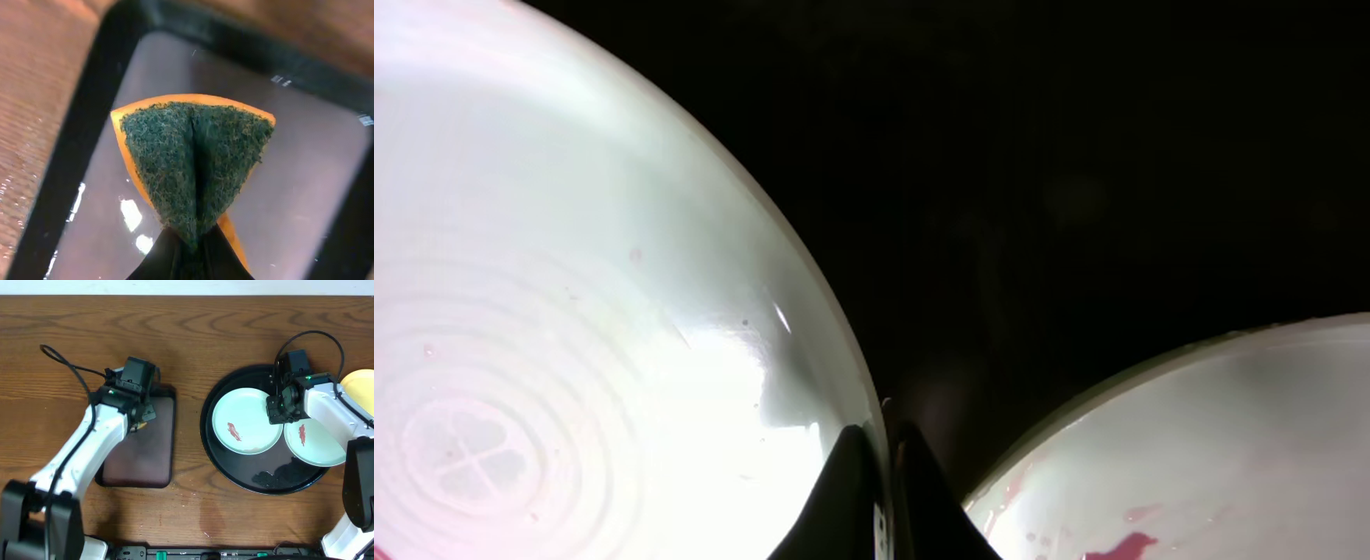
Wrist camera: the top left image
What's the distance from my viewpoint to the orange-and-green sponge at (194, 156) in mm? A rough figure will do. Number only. 84
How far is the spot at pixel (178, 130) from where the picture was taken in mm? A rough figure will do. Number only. 85
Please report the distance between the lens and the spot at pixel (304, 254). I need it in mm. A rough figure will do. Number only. 174
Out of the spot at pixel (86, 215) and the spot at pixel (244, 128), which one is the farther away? spot at pixel (86, 215)
